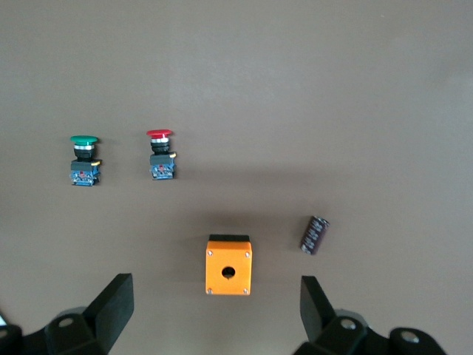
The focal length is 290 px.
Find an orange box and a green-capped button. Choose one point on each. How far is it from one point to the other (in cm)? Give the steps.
Orange box: at (229, 255), depth ≈ 44.9 cm
Green-capped button: at (79, 140), depth ≈ 43.6 cm
Gap across the image ≈ 29.2 cm
Depth gap = 44.9 − 43.6 = 1.3 cm
Straight-line distance = √(gap across the image² + depth gap²) = √(29.2² + 1.3²) = 29.2 cm
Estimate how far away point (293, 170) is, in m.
0.49
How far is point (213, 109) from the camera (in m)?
0.47
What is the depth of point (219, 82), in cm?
45.6
